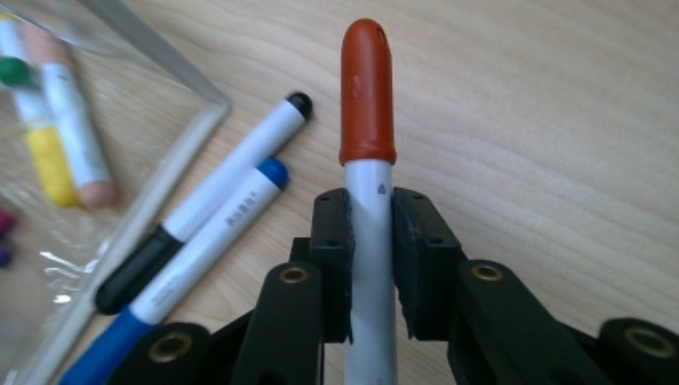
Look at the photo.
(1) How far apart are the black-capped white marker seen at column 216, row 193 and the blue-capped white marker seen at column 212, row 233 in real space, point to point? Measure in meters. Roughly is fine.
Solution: Approx. 0.02 meters
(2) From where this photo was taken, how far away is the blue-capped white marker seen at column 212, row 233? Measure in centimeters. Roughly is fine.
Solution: Approx. 15 centimeters
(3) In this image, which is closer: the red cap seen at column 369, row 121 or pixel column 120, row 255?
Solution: The red cap seen at column 369, row 121
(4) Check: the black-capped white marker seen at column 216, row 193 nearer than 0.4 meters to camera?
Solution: Yes
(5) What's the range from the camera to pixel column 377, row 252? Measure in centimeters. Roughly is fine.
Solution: Approx. 9 centimeters
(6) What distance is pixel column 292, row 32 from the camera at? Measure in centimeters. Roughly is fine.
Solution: Approx. 19 centimeters
